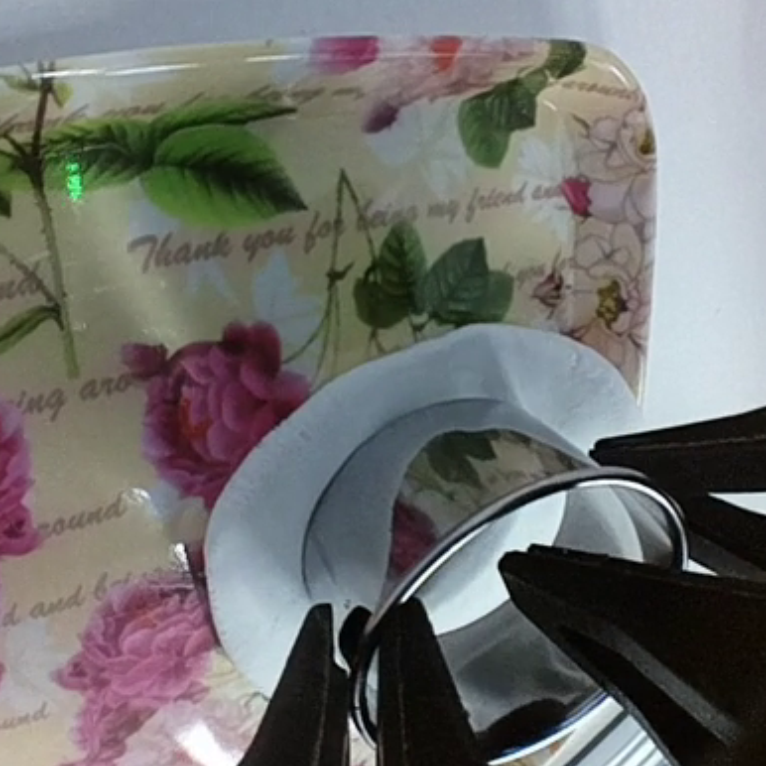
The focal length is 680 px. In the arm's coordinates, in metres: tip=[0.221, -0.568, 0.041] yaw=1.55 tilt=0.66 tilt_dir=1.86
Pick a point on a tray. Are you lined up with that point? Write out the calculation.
Tray: pixel (46, 286)
Where the gripper would land, going straight down: (288, 552)
Offset right in the picture ≈ -0.031 m
Offset up in the picture ≈ 0.051 m
Picture right, in the arm's axes = (cos(yaw), sin(yaw)) = (cos(1.55), sin(1.55)) = (0.021, 1.000)
Picture up, in the arm's axes = (-sin(yaw), cos(yaw)) = (-1.000, 0.021)
Move = offset right × picture right + offset up × picture up = -0.031 × (0.021, 1.000) + 0.051 × (-1.000, 0.021) = (-0.052, -0.030) m
Goal = tip + move = (0.221, -0.568) + (-0.052, -0.030) = (0.169, -0.598) m
Length of the move = √((-0.052)² + (-0.030)²) = 0.060 m
Lined up (within 0.02 m)? 0.060 ≥ 0.02, so no
